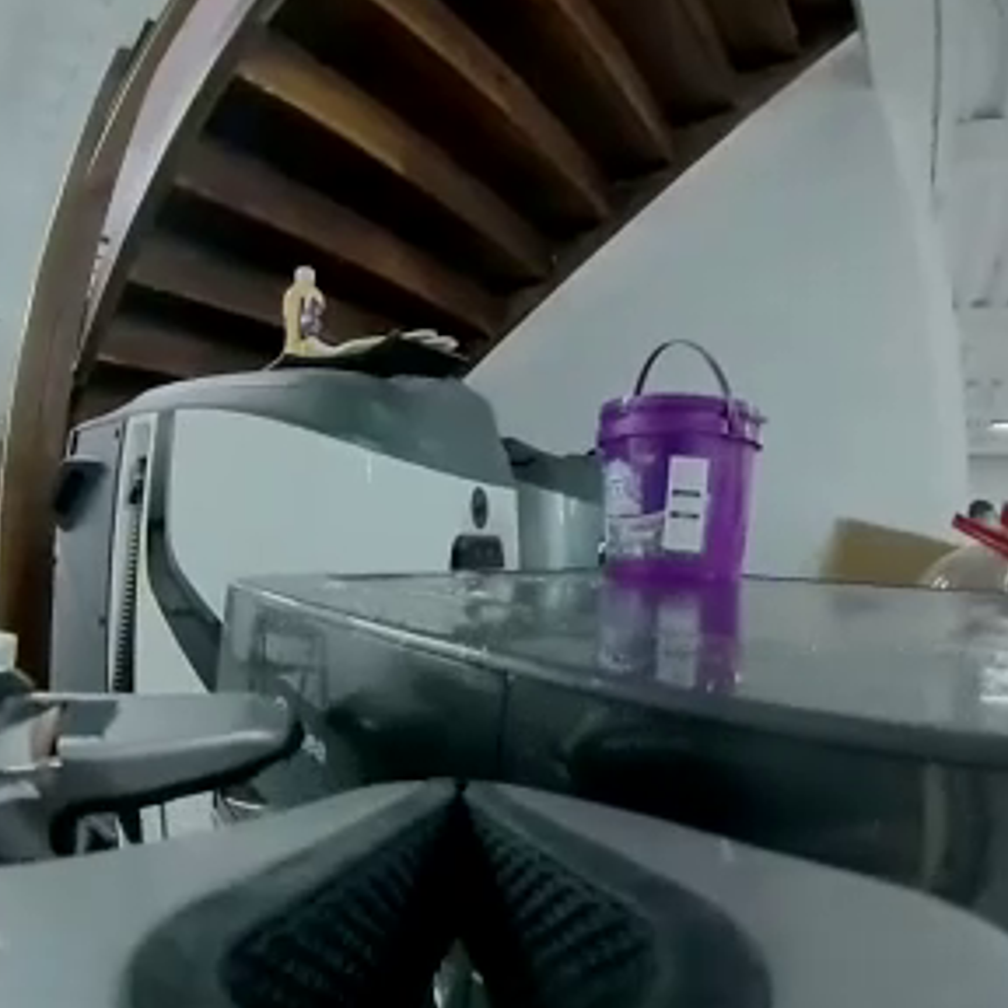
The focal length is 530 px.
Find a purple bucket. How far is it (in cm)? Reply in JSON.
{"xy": [677, 456], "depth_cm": 45.7}
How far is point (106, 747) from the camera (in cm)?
14.4
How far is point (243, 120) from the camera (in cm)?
96.4
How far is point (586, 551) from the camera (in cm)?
122.6
